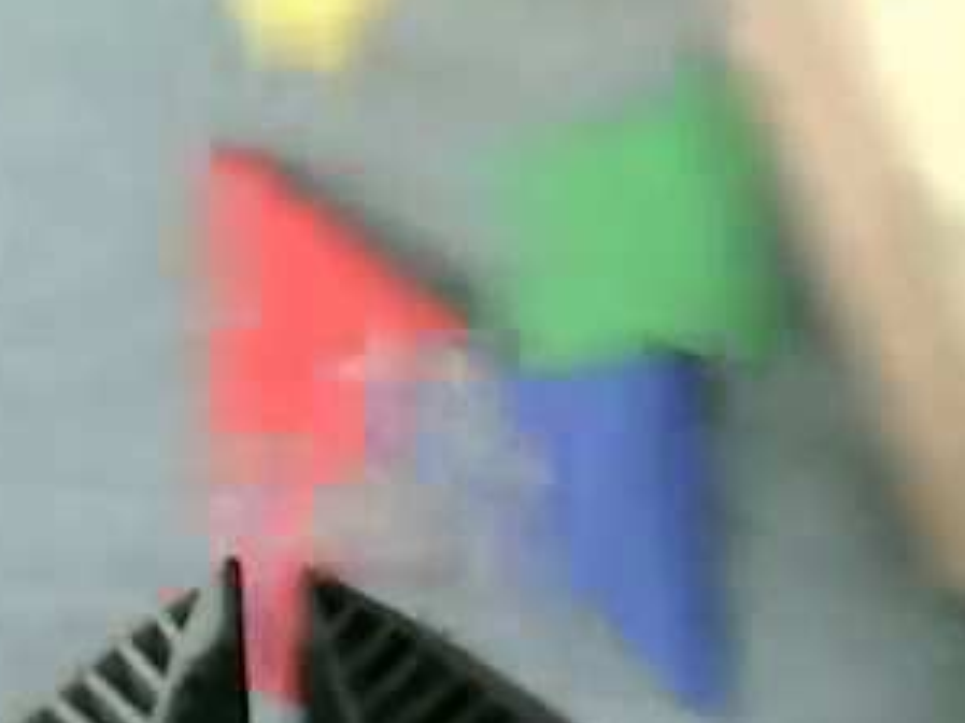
**Question:** Which edge should a side-to-side scan start from, left or right, if the red triangle at <311, 317> is meant to come after the green square? Return JSON.
**Answer:** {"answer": "right"}

**Question:** If a laser dot intended for the green square fell on the red triangle at <311, 317>, would the dot be off to the right or left of where it should be? Return JSON.
**Answer:** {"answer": "left"}

**Question:** If the photo were read like a map with north at the top, which of the blue triangle at <618, 430> or the green square would be further north? Return JSON.
**Answer:** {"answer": "the green square"}

